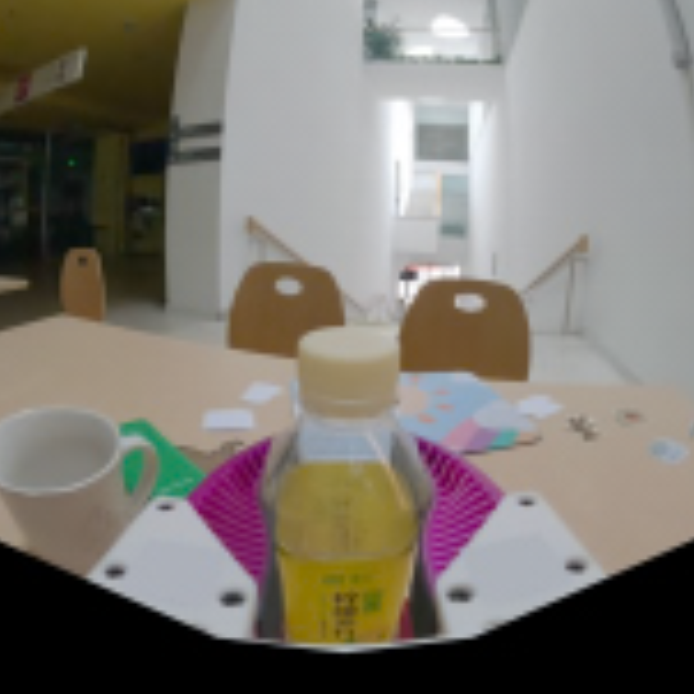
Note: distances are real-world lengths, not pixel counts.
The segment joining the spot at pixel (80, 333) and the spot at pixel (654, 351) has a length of eight feet.
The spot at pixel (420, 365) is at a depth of four feet.
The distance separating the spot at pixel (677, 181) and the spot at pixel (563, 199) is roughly six feet.
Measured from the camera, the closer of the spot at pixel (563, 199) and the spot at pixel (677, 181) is the spot at pixel (677, 181).
